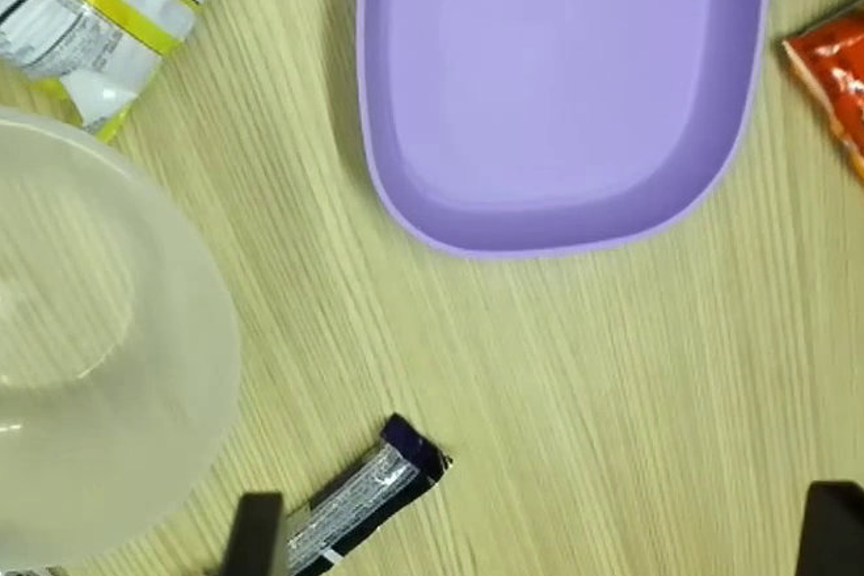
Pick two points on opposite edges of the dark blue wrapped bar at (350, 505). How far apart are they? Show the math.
Physical size ≈ 3.7 cm
Opposite edges: (329, 484), (375, 530)
Apparent size = √((375 − 329)² + (530 − 484)²) = 65 px
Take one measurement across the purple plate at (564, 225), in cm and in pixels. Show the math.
Physical size ≈ 18.3 cm
Opposite edges: (359, 107), (750, 107)
Apparent size = 750 − 359 = 391 px
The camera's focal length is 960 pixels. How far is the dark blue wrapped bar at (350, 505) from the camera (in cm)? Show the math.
Distance = focal length × physical size ÷ apparent size = 960 × 3.7 ÷ 65 = 54.6 cm
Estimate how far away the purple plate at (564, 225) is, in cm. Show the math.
Distance = focal length × physical size ÷ apparent size = 960 × 18.3 ÷ 391 = 44.9 cm
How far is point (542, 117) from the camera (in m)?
0.458
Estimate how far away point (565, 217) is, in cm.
47.8
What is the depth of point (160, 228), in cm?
42.3
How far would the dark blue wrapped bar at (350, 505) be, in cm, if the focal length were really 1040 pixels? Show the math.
Distance = focal length × physical size ÷ apparent size = 1040 × 3.7 ÷ 65 = 59.2 cm
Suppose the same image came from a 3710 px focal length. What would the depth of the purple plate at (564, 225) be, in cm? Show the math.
Distance = focal length × physical size ÷ apparent size = 3710 × 18.3 ÷ 391 = 173.6 cm
